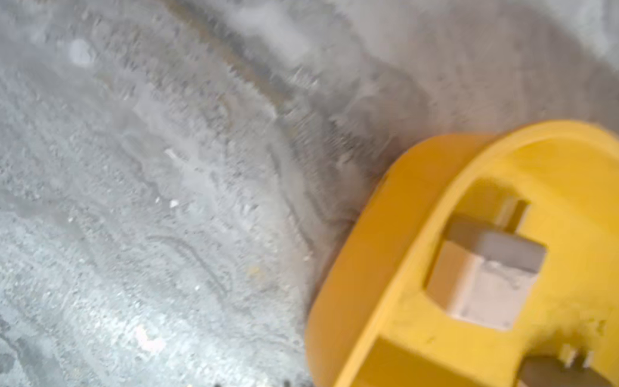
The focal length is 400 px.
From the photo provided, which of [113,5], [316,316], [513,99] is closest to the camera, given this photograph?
[113,5]

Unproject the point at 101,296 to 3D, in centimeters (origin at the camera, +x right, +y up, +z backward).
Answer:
(-9.8, -4.6, -17.6)

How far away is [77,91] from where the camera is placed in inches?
6.08

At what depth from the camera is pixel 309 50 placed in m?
0.181

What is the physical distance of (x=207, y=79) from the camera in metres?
0.170

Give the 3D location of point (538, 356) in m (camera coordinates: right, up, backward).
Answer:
(0.134, -0.091, -0.260)

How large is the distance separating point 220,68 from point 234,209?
0.060 meters

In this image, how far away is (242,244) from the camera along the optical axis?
0.630ft

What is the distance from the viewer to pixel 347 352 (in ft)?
0.488

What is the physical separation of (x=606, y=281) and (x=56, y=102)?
307mm

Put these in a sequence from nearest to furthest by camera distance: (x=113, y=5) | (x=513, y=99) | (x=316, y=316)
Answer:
(x=113, y=5)
(x=316, y=316)
(x=513, y=99)

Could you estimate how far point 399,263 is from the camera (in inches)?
5.70

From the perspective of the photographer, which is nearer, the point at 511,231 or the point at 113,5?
the point at 113,5

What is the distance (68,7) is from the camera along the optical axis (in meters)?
0.147

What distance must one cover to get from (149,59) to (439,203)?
4.89 inches

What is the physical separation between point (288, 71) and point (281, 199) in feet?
0.181

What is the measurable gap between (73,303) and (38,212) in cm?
4.3

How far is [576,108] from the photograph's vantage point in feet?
0.764

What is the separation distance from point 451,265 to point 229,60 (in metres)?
0.141

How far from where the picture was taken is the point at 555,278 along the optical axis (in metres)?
0.249

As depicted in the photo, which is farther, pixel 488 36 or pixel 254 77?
pixel 488 36

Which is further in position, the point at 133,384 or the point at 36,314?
the point at 133,384

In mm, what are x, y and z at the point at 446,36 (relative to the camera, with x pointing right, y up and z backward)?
(63, 69, -200)
